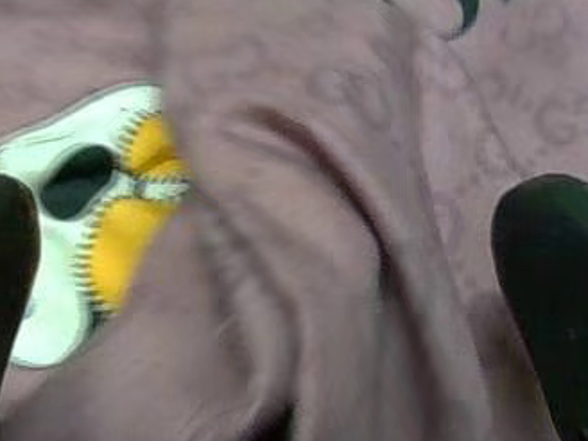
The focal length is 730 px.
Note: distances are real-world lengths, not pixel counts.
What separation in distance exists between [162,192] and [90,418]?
0.278 feet

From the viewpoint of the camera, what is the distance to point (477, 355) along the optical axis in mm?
105

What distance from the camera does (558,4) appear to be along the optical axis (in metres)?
0.204

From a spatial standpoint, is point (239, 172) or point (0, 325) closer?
point (0, 325)

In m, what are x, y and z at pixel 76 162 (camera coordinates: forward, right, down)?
(0.177, -0.055, -0.014)

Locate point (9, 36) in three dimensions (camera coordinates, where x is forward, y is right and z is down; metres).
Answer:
(0.215, -0.088, -0.057)

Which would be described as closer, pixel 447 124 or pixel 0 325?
pixel 0 325

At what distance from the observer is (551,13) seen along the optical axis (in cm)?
20.1

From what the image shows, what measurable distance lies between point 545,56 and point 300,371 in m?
0.134

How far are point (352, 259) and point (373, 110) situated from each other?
38mm

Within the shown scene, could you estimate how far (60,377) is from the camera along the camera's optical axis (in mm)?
96

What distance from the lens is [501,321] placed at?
11.3 cm

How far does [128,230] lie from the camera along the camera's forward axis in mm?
159

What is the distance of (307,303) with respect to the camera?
94 mm

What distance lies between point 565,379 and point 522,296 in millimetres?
12

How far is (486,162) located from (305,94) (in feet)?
0.155

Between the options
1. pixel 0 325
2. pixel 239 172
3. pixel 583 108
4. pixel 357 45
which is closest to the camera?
pixel 0 325

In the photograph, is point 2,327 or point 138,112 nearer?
point 2,327

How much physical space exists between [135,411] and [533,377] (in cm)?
5.7

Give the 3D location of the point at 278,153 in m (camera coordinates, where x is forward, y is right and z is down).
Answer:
(0.117, -0.003, -0.011)

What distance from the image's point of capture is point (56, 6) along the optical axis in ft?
0.736

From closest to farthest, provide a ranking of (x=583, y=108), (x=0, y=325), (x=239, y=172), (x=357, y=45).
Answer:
(x=0, y=325)
(x=239, y=172)
(x=357, y=45)
(x=583, y=108)

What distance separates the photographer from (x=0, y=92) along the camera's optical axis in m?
0.201
